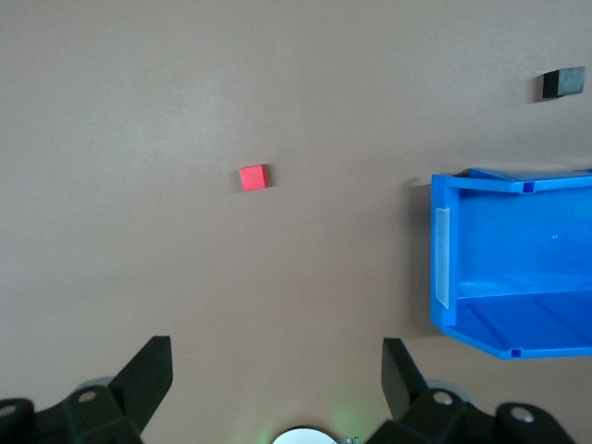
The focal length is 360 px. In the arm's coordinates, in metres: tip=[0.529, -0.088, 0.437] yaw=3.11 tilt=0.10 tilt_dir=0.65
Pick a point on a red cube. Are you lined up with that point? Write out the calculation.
Red cube: pixel (253, 176)
Going straight down, the gripper lands at: (313, 223)
Error right in the picture ≈ -0.089 m
Error up in the picture ≈ 0.080 m
Picture right, in the arm's axes = (cos(yaw), sin(yaw)) = (cos(3.11), sin(3.11)) = (-1.000, 0.032)
Picture up, in the arm's axes = (-sin(yaw), cos(yaw)) = (-0.032, -1.000)
Move = error right × picture right + error up × picture up = -0.089 × (-1.000, 0.032) + 0.080 × (-0.032, -1.000) = (0.086, -0.083) m
Goal = tip + move = (0.529, -0.088) + (0.086, -0.083) = (0.615, -0.171) m
Length of the move = √(0.086² + (-0.083)²) = 0.120 m
Lined up (within 0.02 m)? 0.120 ≥ 0.02, so no
